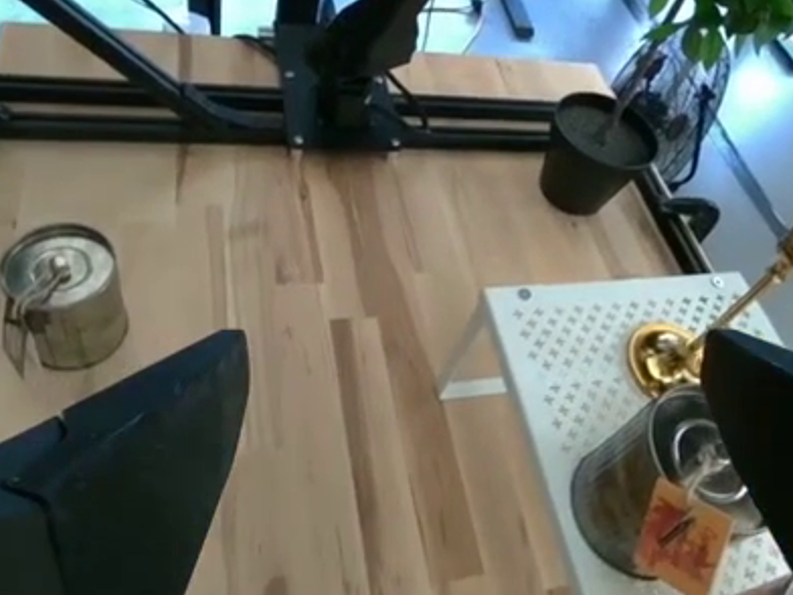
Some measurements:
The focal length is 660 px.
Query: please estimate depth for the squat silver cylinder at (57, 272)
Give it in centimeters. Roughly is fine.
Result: It's roughly 46cm from the lens.
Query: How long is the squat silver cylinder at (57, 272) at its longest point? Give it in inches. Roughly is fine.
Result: It measures roughly 4in.
